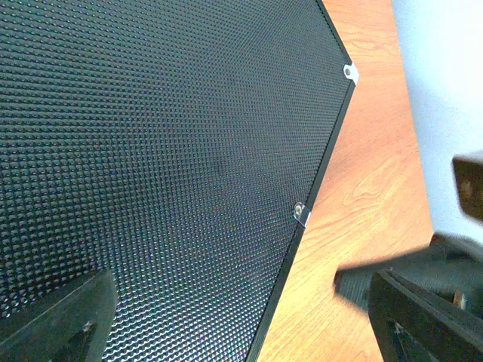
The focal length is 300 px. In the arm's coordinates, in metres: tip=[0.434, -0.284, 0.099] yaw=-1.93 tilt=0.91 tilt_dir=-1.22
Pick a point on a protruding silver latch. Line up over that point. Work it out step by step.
Protruding silver latch: at (303, 213)
Where the gripper would land: (181, 273)
Gap right in the image ≈ 0.084 m
Gap up in the image ≈ 0.025 m
Image right, in the arm's axes = (cos(yaw), sin(yaw)) = (cos(-1.93), sin(-1.93)) = (-0.352, -0.936)
Image up, in the arm's axes = (-sin(yaw), cos(yaw)) = (0.936, -0.352)
Move = gap right × image right + gap up × image up = 0.084 × (-0.352, -0.936) + 0.025 × (0.936, -0.352) = (-0.006, -0.087) m
Goal = tip + move = (0.434, -0.284) + (-0.006, -0.087) = (0.428, -0.371) m
Distance to move = √((-0.006)² + (-0.087)²) = 0.087 m
Lined up before the move (within 0.02 m)? 0.087 ≥ 0.02, so no
